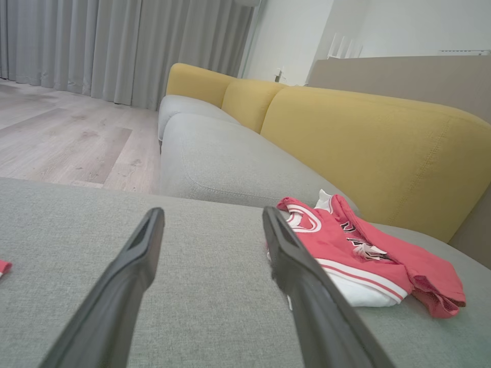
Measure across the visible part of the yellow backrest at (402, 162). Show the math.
Real span: about 110.0 cm
Endpoints: (263, 125), (487, 185)
Apparent span = sqrt((487 - 263)^2 + (185 - 125)^2) = 232 px
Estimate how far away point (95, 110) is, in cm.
258.2
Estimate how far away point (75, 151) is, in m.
1.460
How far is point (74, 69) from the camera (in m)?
3.079
